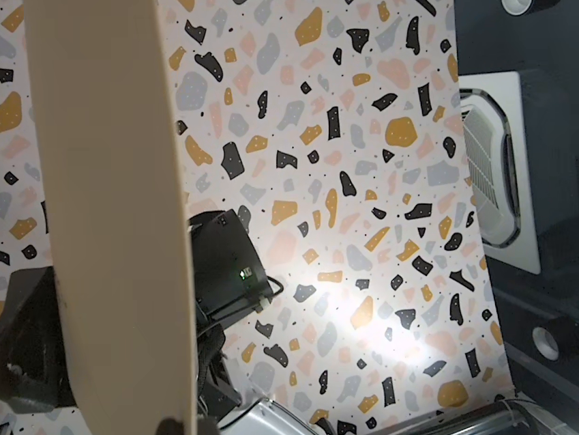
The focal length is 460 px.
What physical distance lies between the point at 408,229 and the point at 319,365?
29.3 centimetres

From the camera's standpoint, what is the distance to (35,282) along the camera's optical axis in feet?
0.668

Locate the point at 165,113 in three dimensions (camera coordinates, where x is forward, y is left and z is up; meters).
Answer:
(0.071, 0.020, 0.016)

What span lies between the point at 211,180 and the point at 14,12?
0.382 meters

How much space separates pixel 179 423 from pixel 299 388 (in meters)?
0.863

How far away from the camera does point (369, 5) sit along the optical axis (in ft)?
2.618

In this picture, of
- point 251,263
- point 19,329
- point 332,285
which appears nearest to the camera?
point 19,329

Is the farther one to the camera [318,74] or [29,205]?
[318,74]

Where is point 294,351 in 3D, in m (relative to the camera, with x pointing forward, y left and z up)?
(0.888, -0.001, -0.229)

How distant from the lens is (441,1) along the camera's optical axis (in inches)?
33.32

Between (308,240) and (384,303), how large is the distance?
0.205m

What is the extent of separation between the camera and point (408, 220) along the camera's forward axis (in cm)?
94.1

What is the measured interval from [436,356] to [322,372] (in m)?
0.249

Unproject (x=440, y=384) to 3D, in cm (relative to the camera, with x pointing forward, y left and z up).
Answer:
(104.1, -28.9, -31.0)

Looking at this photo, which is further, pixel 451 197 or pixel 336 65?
pixel 451 197

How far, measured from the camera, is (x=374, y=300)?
940 mm

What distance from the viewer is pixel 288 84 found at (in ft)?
2.541

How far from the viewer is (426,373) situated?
102.0cm

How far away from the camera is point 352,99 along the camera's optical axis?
834 mm

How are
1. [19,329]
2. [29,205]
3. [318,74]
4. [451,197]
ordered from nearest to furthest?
[19,329]
[29,205]
[318,74]
[451,197]

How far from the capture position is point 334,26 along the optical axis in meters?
0.783

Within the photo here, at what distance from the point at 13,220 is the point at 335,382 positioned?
0.648 meters

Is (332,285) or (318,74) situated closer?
(318,74)
